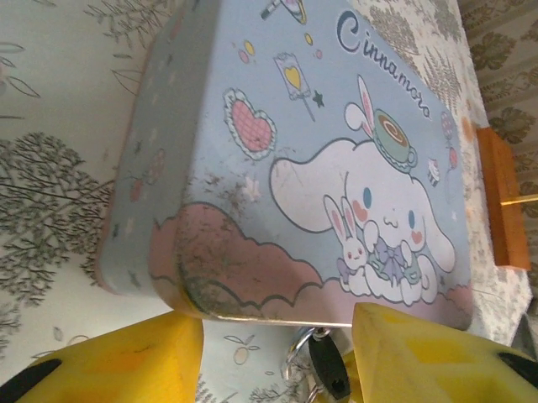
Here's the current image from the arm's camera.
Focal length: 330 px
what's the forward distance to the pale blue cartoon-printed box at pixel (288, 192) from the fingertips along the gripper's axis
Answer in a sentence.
The approach depth from the fingertips to the pale blue cartoon-printed box is about 18 millimetres.
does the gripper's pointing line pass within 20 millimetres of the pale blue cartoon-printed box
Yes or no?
No
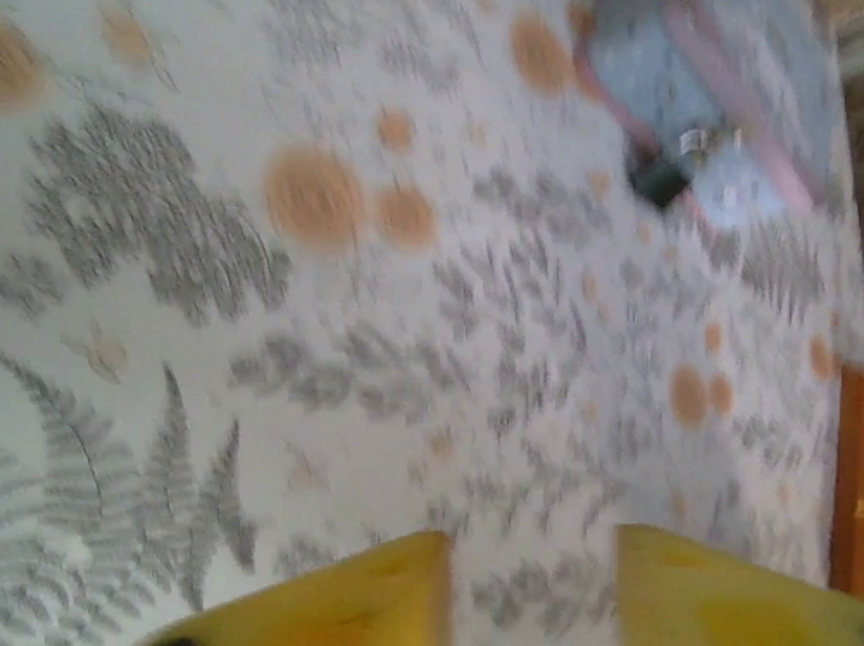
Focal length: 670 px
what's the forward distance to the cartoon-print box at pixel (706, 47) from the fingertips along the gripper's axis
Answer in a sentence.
The approach depth from the fingertips to the cartoon-print box is about 308 millimetres.
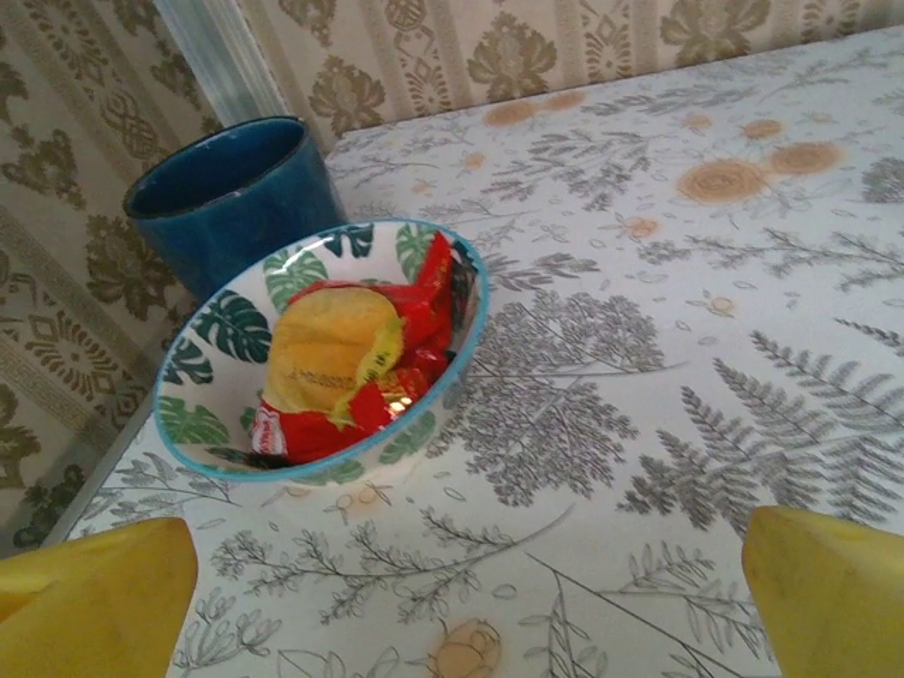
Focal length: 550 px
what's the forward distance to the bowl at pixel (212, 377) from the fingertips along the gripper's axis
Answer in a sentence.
The approach depth from the fingertips to the bowl is about 113 millimetres.
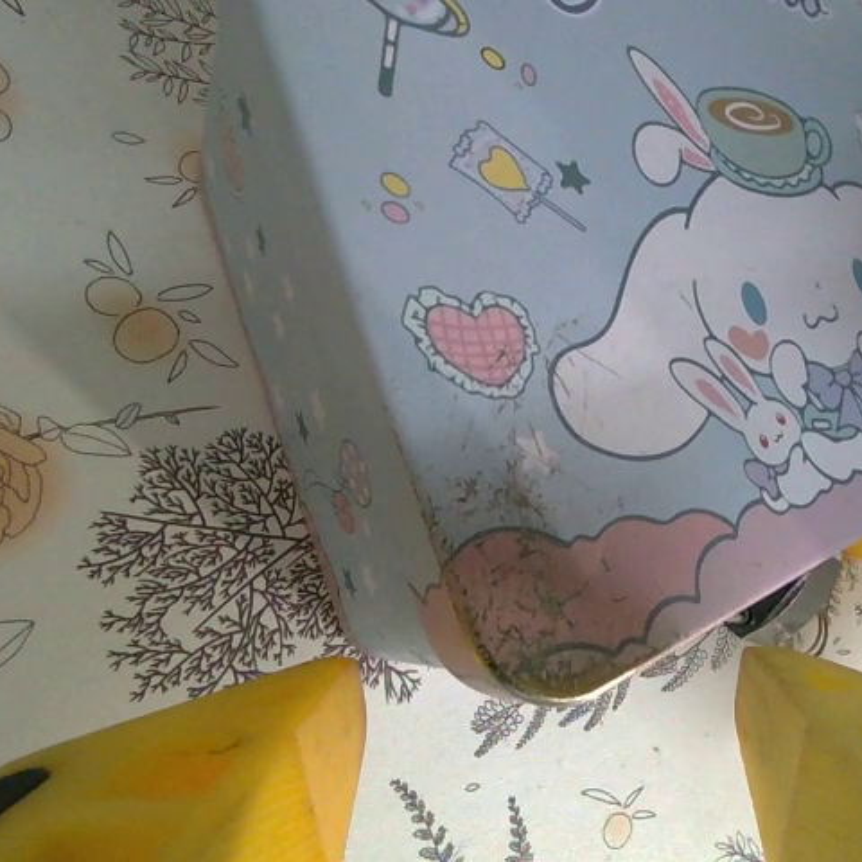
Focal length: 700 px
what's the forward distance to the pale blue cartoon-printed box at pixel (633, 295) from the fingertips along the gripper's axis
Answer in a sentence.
The approach depth from the fingertips to the pale blue cartoon-printed box is about 41 millimetres.
